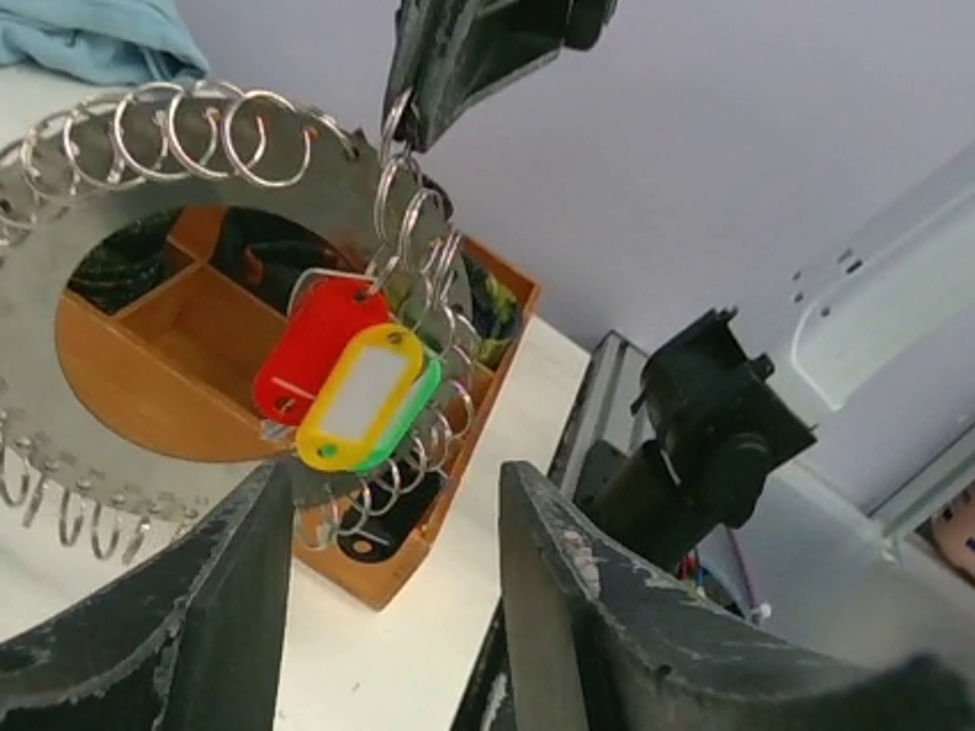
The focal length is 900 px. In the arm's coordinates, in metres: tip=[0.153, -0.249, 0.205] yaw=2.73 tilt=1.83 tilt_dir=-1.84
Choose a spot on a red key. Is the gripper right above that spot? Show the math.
Red key: pixel (338, 303)
Spot straight below the gripper: below the picture
Offset right in the picture ≈ -0.007 m
Offset up in the picture ≈ 0.083 m
Picture right, in the arm's axes = (cos(yaw), sin(yaw)) = (cos(2.73), sin(2.73)) = (-0.916, 0.400)
Picture up, in the arm's axes = (-sin(yaw), cos(yaw)) = (-0.400, -0.916)
Move = offset right × picture right + offset up × picture up = -0.007 × (-0.916, 0.400) + 0.083 × (-0.400, -0.916) = (-0.027, -0.079) m
New position = tip + move = (0.153, -0.249) + (-0.027, -0.079) = (0.126, -0.328) m
Length of the move = √((-0.027)² + (-0.079)²) = 0.083 m
Lined up (within 0.02 m)? 0.083 ≥ 0.02, so no
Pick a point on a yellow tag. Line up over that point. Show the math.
Yellow tag: pixel (370, 383)
Spot straight below the gripper: below the picture
Offset right in the picture ≈ 0.009 m
Offset up in the picture ≈ 0.075 m
Picture right, in the arm's axes = (cos(yaw), sin(yaw)) = (cos(2.73), sin(2.73)) = (-0.916, 0.400)
Picture up, in the arm's axes = (-sin(yaw), cos(yaw)) = (-0.400, -0.916)
Move = offset right × picture right + offset up × picture up = 0.009 × (-0.916, 0.400) + 0.075 × (-0.400, -0.916) = (-0.038, -0.065) m
New position = tip + move = (0.153, -0.249) + (-0.038, -0.065) = (0.115, -0.314) m
Length of the move = √((-0.038)² + (-0.065)²) = 0.075 m
Already lined up (within 0.02 m)? 0.075 ≥ 0.02, so no
